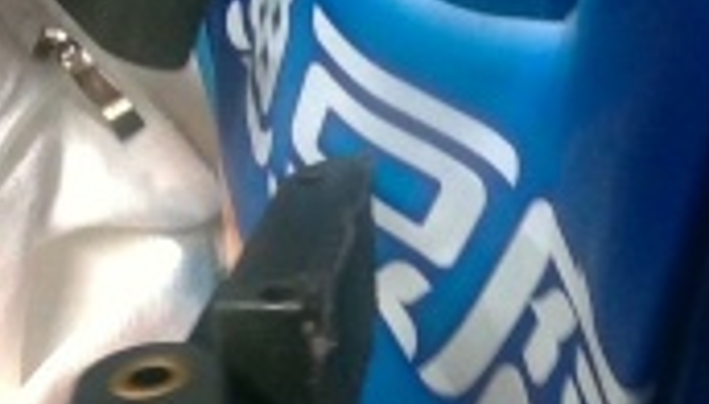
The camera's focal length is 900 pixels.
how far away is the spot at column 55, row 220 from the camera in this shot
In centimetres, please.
Approximately 23.7cm.
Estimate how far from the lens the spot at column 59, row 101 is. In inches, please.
Approximately 9.9in.
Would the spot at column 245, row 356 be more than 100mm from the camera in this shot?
No.
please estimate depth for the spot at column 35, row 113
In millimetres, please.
Approximately 244mm.
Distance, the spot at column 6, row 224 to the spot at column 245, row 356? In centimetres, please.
Approximately 16.5cm.
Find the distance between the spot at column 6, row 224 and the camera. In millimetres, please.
Approximately 223mm.
